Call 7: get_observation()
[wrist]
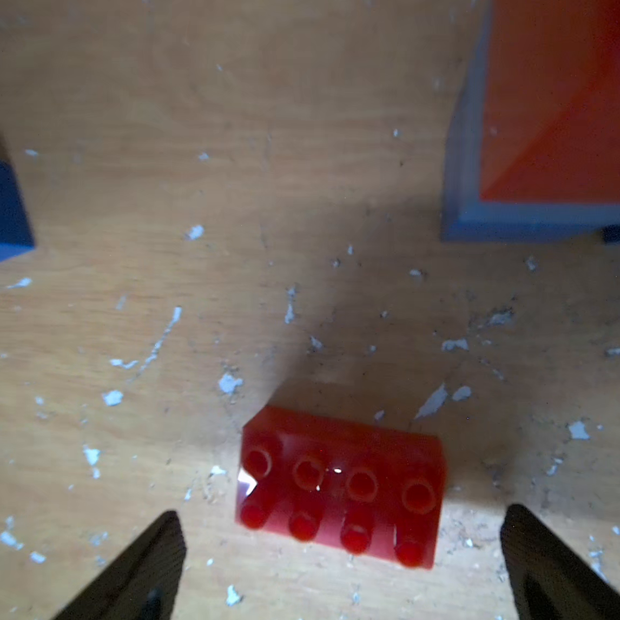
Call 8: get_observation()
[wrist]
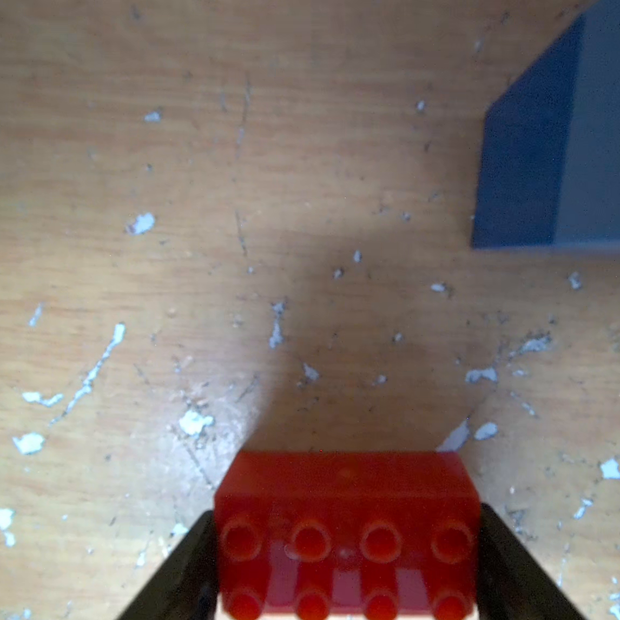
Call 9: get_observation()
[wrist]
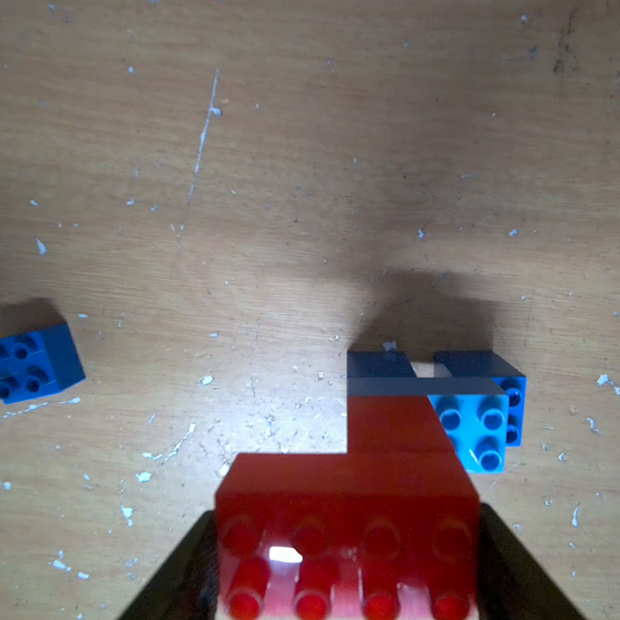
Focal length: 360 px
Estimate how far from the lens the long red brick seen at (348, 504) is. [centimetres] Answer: 7.9 cm
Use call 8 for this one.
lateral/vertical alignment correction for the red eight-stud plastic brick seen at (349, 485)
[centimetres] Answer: 0.3 cm to the right, 1.9 cm up
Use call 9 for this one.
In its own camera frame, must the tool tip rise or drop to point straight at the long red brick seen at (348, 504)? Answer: up
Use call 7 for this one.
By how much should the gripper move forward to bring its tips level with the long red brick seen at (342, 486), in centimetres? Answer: 1.5 cm
